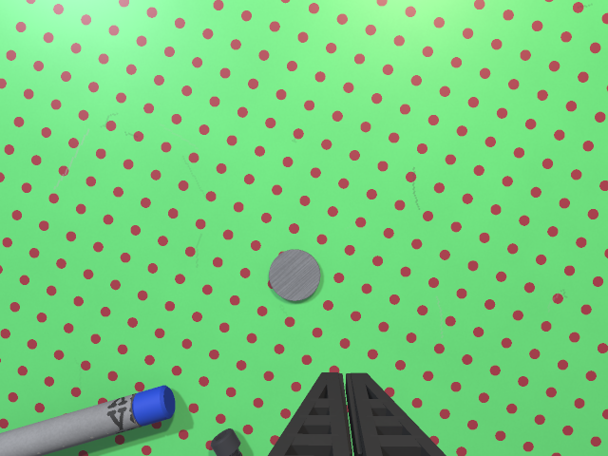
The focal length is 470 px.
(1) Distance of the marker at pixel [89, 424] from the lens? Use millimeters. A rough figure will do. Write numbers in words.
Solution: one hundred sixty-two millimetres
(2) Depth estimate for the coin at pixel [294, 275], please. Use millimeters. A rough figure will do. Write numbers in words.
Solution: one hundred sixty-eight millimetres
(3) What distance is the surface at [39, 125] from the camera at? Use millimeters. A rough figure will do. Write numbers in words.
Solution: one hundred seventy millimetres
